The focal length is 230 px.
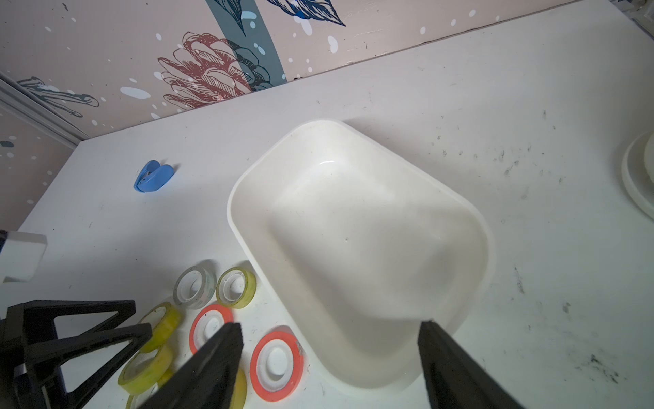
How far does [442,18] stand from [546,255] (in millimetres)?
397

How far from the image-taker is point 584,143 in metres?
0.244

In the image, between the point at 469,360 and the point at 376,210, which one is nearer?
the point at 469,360

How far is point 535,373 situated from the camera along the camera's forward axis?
176 mm

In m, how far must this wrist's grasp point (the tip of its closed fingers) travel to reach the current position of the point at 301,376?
0.163

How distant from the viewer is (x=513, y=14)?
1.282ft

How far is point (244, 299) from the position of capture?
0.845 feet

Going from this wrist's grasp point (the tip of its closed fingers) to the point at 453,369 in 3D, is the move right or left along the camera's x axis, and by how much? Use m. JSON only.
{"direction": "right", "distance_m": 0.038}

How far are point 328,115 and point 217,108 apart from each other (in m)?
0.270

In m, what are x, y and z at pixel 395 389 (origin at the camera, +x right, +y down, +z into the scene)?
(0.043, 0.110, 0.145)

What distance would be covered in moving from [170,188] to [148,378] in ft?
0.911

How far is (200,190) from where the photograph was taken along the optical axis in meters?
0.386

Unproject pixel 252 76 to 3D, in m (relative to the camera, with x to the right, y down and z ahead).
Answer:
(-0.165, -0.255, 0.502)

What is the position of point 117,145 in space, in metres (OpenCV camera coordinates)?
(-0.499, -0.124, 0.543)

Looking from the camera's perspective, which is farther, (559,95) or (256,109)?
(256,109)

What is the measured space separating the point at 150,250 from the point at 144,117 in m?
0.420

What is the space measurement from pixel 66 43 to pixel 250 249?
24.51 inches

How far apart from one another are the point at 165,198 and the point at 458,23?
59.4 centimetres

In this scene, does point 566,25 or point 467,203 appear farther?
point 566,25

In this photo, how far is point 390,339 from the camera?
211mm

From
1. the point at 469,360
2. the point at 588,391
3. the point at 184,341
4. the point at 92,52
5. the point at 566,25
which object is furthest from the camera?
the point at 92,52

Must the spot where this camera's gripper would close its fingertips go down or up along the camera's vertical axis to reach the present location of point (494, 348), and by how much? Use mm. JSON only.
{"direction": "down", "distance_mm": 63}

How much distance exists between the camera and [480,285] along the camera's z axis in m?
0.157

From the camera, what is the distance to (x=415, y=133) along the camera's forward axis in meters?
0.314

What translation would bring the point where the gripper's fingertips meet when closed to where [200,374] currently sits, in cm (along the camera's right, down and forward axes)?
(-3.8, -0.3, -2.8)

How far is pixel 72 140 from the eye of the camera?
637 mm

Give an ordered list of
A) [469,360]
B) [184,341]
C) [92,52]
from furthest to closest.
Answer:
[92,52], [184,341], [469,360]
